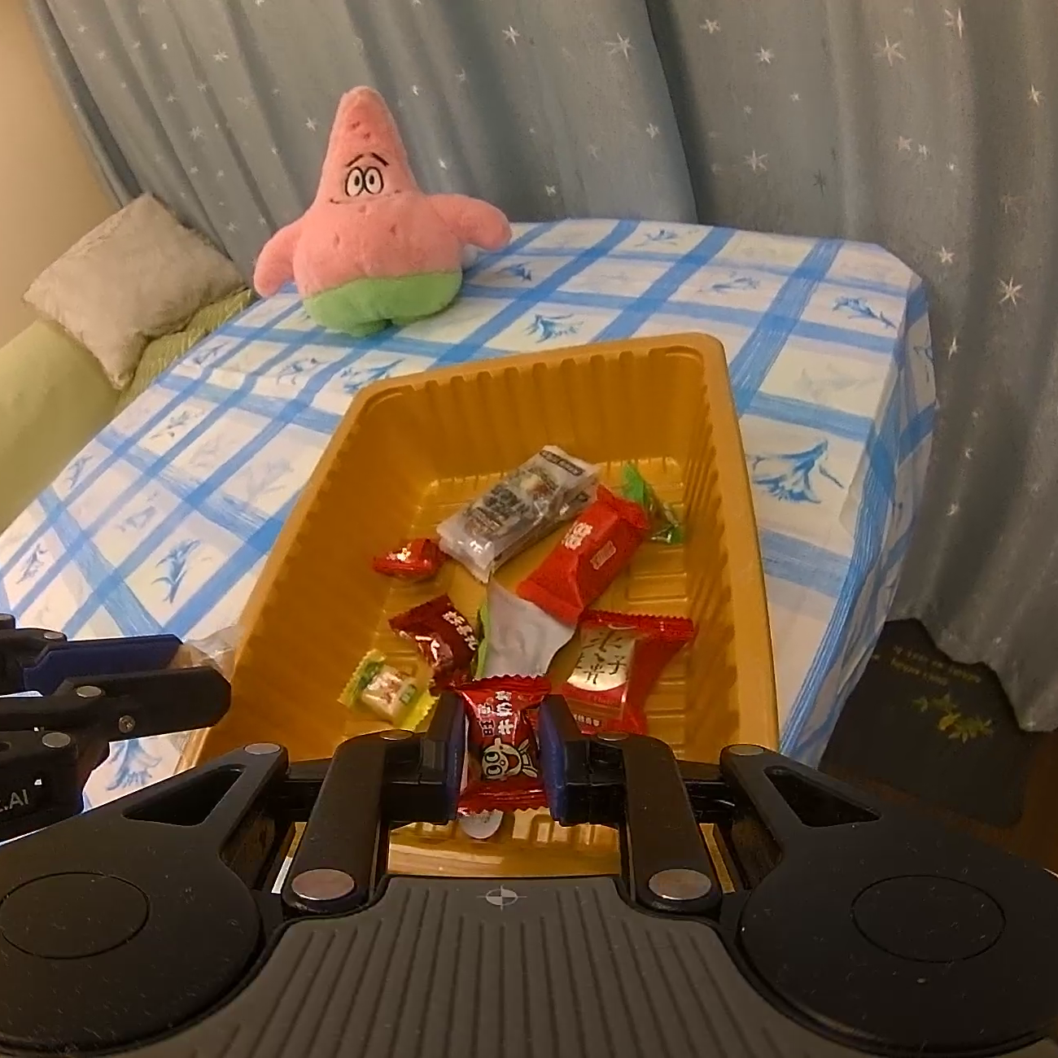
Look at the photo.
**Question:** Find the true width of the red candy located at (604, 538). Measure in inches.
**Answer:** 1.2 inches.

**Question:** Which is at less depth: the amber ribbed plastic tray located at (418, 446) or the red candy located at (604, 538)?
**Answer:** The red candy.

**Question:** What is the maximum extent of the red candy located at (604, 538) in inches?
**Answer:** 2.6 inches.

